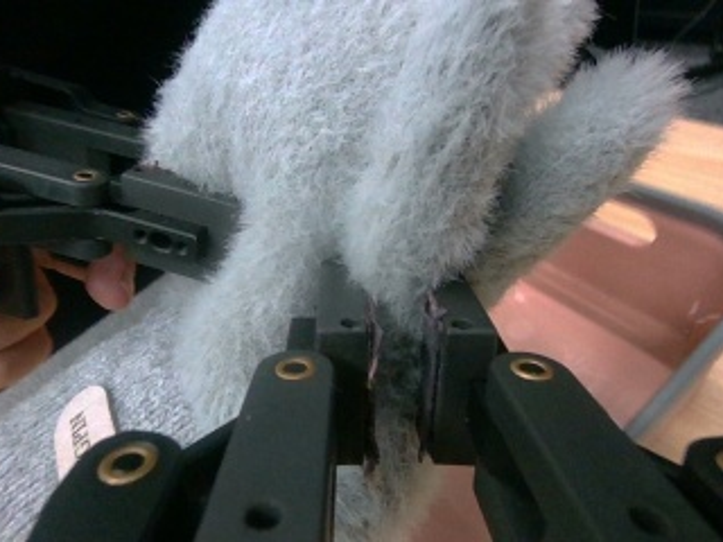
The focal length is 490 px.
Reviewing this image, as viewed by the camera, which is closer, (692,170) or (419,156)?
(419,156)

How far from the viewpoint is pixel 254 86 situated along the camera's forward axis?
115 mm

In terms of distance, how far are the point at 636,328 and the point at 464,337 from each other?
0.25 metres

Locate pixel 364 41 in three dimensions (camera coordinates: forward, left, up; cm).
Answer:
(10.7, -0.1, 5.0)

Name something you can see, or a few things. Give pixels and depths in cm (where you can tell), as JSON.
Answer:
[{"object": "white label", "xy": [89, 425]}, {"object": "fur", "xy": [367, 136], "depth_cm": 11.0}]

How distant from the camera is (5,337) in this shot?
0.16 metres

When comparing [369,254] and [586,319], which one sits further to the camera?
[586,319]

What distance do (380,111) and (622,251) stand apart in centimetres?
21.1

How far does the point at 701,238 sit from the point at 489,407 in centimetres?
20.6

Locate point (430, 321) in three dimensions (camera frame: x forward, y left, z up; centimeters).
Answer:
(8.5, -1.2, -0.9)

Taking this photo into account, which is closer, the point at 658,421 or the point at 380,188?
the point at 380,188

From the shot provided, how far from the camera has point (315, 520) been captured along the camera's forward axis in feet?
0.15

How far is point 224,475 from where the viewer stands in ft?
0.16

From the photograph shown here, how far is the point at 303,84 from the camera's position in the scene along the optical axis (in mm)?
111

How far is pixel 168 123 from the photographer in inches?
5.06

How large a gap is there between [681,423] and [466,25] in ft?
0.79

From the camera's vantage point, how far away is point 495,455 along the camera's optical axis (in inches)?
2.77

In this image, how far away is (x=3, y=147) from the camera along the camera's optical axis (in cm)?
12.2
